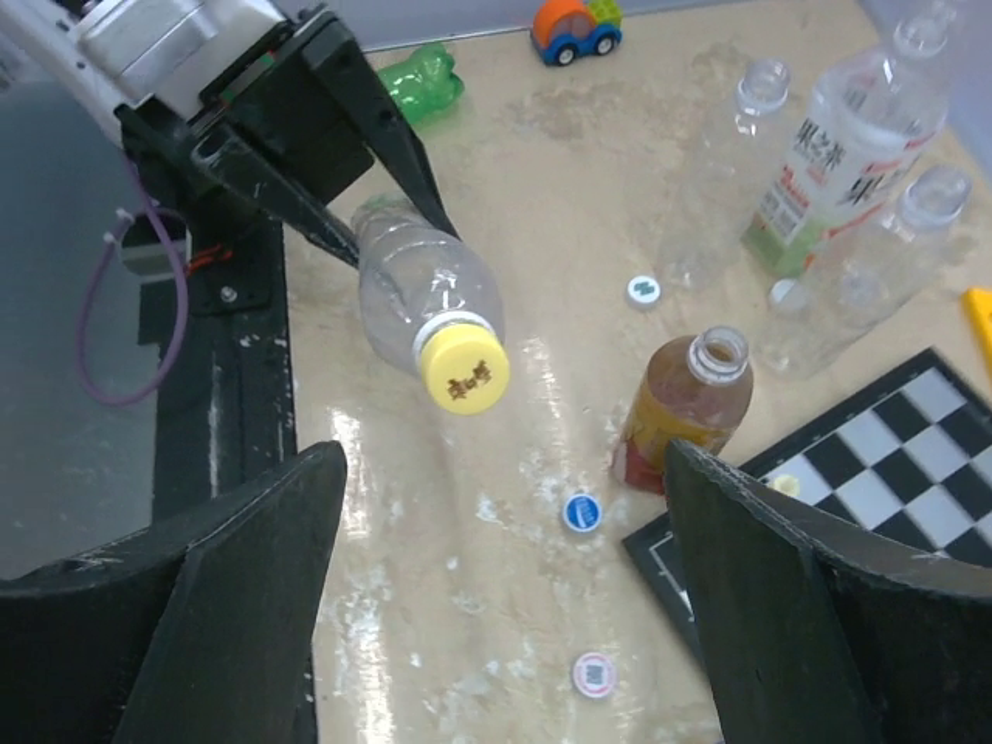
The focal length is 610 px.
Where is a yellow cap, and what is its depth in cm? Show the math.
Position in the image: (464, 371)
Edge pixels: (438, 330), (490, 405)
Size in pixels = sqrt((490 - 438)^2 + (405 - 330)^2) = 91 px
True size: about 3.1 cm
Distance from the camera = focal length * true size / size in pixels = 610 * 3.1 / 91 = 20.8 cm
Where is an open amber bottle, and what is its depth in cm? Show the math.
Position in the image: (682, 406)
Edge pixels: (637, 390), (737, 428)
Size in pixels = sqrt((737 - 637)^2 + (428 - 390)^2) = 107 px
True size: about 6.1 cm
Distance from the camera = focal length * true size / size in pixels = 610 * 6.1 / 107 = 34.8 cm
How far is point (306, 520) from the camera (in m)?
0.119
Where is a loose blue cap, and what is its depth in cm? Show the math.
Position in the image: (583, 512)
Edge pixels: (582, 493), (582, 532)
Size in pixels = 532 - 493 = 39 px
True size: about 2.8 cm
Distance from the camera = focal length * true size / size in pixels = 610 * 2.8 / 39 = 43.8 cm
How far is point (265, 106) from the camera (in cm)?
26.5
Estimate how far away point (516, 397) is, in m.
0.511
